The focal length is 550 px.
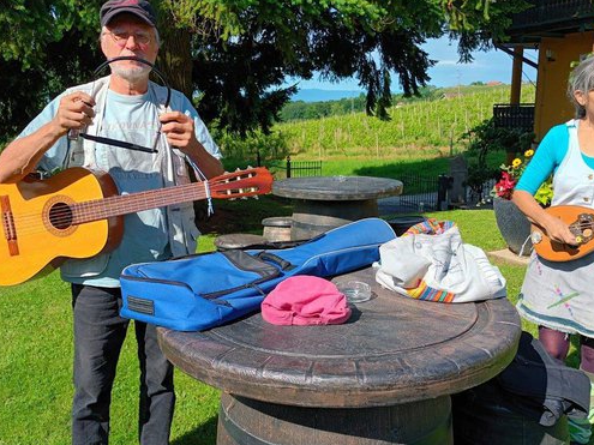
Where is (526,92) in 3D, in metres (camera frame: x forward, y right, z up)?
(39.23, 16.35, 9.25)

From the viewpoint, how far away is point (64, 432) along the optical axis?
3.43m

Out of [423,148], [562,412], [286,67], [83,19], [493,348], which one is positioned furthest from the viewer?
[423,148]

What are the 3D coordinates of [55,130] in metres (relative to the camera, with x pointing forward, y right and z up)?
(2.21, -0.97, 0.37)

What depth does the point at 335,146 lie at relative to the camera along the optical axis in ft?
95.6

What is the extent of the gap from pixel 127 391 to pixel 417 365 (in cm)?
284

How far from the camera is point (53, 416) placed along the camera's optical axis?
3.59 meters

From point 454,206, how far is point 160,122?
1099cm

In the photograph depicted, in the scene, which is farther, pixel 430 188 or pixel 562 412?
pixel 430 188

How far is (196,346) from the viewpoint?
5.88 ft

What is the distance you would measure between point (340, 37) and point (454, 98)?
1183 inches

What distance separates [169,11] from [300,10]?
1.76 metres

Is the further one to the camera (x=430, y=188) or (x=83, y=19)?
(x=430, y=188)

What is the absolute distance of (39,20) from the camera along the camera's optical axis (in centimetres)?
637

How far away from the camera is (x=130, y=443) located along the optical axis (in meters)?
3.30

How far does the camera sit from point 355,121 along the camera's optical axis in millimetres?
32680

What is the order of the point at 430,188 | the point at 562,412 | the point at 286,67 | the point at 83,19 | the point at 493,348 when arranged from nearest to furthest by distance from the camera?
1. the point at 493,348
2. the point at 562,412
3. the point at 83,19
4. the point at 286,67
5. the point at 430,188

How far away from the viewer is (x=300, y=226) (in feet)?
16.3

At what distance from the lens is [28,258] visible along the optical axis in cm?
248

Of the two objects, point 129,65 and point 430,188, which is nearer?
point 129,65

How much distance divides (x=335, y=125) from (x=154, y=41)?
3049 cm

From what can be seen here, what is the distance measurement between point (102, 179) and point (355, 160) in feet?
74.0

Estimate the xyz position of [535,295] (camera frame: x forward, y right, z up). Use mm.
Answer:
(2902, 1252, -383)
